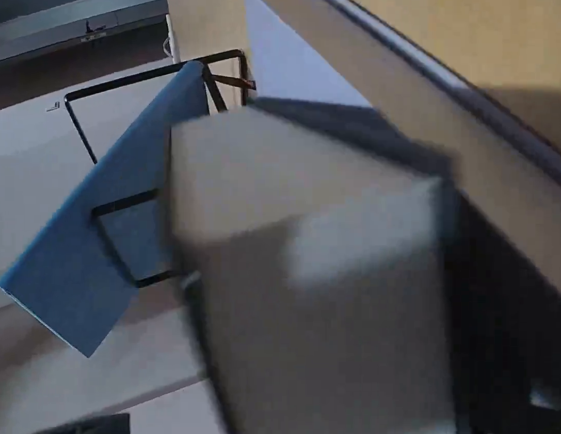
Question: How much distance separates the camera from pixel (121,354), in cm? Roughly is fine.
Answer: 177 centimetres

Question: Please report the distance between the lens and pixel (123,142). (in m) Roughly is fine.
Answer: 0.35 metres

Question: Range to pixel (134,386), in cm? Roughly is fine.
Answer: 167 centimetres

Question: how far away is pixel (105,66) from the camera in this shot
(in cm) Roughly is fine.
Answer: 359 centimetres

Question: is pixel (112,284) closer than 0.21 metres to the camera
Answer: No

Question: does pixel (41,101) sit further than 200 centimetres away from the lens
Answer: Yes

